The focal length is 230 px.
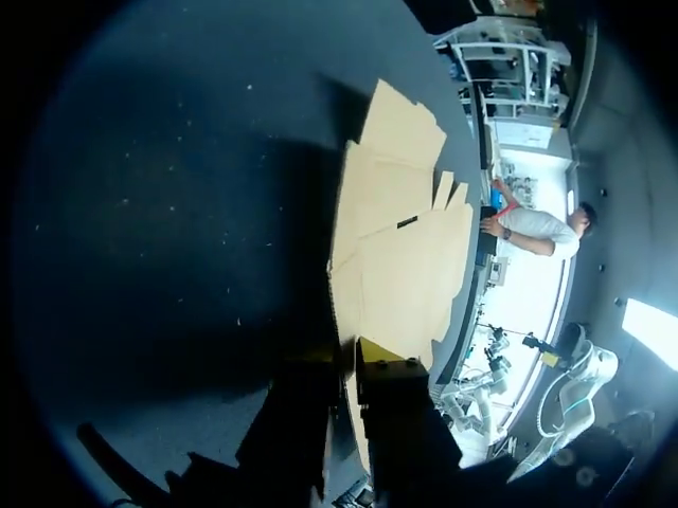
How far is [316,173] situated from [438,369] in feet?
1.833

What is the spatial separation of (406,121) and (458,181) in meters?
0.247

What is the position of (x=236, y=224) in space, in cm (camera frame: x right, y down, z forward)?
(-3.7, -1.2, 6.8)

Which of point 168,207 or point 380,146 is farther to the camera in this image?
point 380,146

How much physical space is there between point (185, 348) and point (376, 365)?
0.069 metres

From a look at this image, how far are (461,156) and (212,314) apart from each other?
434 millimetres

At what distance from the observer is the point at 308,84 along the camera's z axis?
0.076 meters

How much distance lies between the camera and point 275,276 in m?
0.084

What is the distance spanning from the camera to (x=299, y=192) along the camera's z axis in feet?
0.284

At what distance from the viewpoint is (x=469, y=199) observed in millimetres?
442

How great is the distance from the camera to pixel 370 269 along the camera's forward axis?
0.457 ft

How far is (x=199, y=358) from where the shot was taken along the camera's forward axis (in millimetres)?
60

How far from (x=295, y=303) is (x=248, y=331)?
25 millimetres

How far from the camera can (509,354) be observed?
304.8cm

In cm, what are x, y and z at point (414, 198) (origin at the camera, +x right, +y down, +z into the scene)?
(5.5, -5.2, 17.5)

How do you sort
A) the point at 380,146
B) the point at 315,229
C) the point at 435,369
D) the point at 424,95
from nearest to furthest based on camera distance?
1. the point at 315,229
2. the point at 380,146
3. the point at 424,95
4. the point at 435,369

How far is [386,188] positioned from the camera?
138 millimetres

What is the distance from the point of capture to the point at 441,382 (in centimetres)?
117.4

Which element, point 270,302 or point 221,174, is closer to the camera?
point 221,174

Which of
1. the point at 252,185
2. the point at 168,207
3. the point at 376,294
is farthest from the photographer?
the point at 376,294

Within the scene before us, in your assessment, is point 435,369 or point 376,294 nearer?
point 376,294

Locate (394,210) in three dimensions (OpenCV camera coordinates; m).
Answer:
(0.032, -0.036, 0.152)

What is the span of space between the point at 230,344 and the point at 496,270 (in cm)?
458.1
